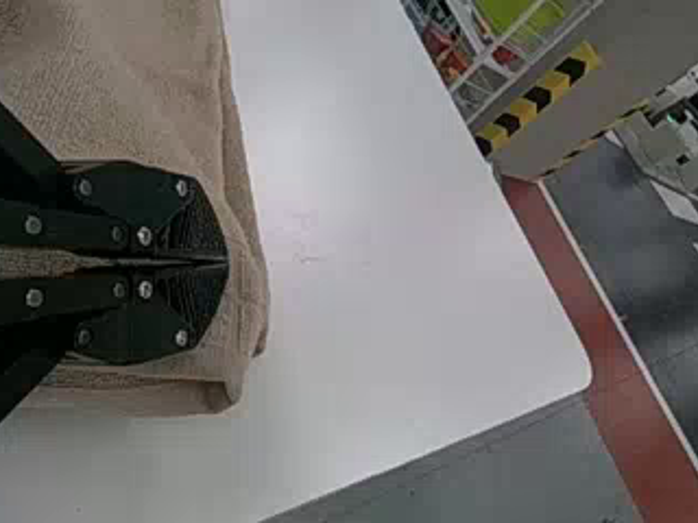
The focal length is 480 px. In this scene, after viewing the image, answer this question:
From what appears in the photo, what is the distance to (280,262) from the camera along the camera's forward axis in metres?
0.300

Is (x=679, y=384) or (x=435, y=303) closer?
(x=435, y=303)

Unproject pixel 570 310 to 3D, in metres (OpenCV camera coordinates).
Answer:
(1.215, 0.269, 2.502)

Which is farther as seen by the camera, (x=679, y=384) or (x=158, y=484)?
(x=679, y=384)

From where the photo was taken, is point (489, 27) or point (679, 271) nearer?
point (489, 27)

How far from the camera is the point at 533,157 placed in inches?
107.96

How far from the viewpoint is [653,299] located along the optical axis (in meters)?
3.440

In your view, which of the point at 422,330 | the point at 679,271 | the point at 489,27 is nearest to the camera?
the point at 422,330

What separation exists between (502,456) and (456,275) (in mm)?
1381

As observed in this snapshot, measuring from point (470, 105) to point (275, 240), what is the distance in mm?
1857

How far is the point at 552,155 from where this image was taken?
9.095ft

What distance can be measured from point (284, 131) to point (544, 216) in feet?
9.635

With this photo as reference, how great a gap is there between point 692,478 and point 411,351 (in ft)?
9.375

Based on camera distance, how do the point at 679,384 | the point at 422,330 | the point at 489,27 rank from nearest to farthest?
1. the point at 422,330
2. the point at 489,27
3. the point at 679,384

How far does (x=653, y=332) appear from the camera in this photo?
308.8 centimetres

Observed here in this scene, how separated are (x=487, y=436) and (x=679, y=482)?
142.6 cm

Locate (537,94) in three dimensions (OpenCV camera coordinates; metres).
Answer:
(0.918, -0.812, 2.224)

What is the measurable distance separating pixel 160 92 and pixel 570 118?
2.638m

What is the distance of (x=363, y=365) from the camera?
0.977ft

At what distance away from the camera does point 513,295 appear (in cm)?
45.1

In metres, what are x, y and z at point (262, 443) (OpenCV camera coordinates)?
(-0.042, 0.089, 0.235)

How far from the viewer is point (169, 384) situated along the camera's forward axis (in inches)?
8.01

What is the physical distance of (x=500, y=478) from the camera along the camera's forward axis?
149.2 cm
